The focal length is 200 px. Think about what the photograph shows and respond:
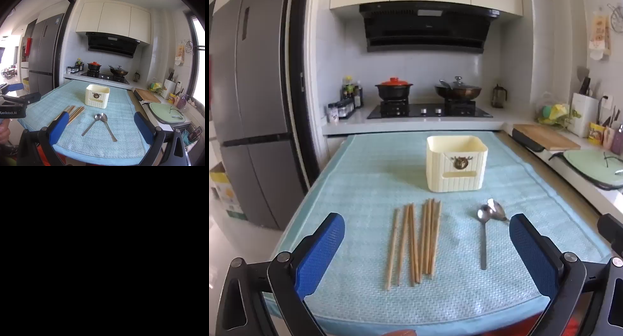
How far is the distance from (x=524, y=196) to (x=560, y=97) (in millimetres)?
882

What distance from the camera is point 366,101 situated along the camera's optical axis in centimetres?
147.1

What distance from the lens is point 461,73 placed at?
1403 millimetres

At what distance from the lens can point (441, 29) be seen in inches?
43.45

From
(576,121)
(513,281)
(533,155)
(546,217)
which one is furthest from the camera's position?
(576,121)

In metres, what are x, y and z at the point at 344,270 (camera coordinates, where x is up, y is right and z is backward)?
(-0.196, -0.136, -0.320)

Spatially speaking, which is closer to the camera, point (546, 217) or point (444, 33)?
point (546, 217)

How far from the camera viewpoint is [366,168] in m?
0.684

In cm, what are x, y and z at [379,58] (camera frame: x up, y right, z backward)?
(83.6, -28.6, -131.9)

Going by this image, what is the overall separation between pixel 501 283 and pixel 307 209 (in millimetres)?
497

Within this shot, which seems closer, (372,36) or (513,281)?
(513,281)

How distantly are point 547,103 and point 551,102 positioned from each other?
3.1cm

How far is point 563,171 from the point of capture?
0.547 metres

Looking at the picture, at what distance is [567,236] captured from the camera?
349 mm

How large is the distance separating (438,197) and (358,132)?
655 millimetres

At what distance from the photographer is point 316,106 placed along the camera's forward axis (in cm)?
89.2

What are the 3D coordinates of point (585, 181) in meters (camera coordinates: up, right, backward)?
(-0.049, 0.520, -0.438)

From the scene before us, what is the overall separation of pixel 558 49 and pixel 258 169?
2116mm

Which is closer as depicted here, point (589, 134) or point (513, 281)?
point (513, 281)

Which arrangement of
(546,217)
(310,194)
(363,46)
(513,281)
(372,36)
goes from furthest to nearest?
(363,46)
(372,36)
(310,194)
(546,217)
(513,281)

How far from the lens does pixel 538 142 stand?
2.333 ft

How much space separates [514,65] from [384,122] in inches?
40.01

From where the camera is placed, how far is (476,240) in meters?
0.390
